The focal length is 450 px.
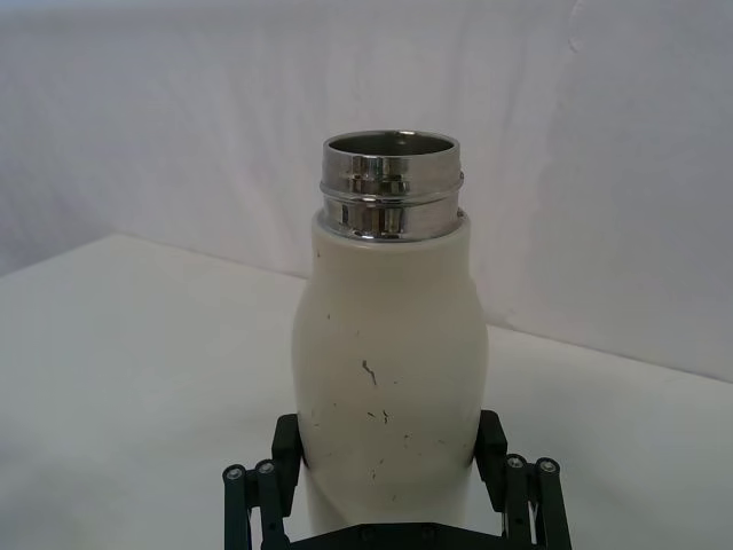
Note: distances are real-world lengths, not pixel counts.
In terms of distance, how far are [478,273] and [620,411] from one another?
0.165 meters

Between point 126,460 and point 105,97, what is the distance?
0.444m

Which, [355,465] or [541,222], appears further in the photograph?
[541,222]

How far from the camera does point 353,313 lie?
123mm

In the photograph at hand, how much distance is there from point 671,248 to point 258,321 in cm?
37.5

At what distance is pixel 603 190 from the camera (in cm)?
34.8

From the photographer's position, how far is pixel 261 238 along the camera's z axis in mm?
539

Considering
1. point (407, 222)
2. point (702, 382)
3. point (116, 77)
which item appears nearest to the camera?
point (407, 222)

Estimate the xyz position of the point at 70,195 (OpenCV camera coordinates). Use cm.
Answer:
(-45.0, -13.1, 67.1)

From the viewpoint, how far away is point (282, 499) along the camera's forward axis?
0.143 meters

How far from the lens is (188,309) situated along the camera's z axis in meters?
0.490

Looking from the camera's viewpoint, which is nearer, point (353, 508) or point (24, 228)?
point (353, 508)

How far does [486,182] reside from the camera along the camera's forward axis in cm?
38.7

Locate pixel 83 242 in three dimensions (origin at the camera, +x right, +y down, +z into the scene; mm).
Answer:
(-461, -64, 718)

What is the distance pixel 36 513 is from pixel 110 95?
0.463m

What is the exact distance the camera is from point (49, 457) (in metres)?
0.313

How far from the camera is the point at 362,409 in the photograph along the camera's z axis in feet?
0.434

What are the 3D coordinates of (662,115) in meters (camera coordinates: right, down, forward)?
(0.203, -0.116, 0.311)

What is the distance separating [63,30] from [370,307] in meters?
0.615

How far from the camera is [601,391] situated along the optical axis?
36.6 cm

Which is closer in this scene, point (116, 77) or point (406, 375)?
point (406, 375)

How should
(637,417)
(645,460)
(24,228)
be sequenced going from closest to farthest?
(645,460), (637,417), (24,228)

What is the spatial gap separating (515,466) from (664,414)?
0.879 ft
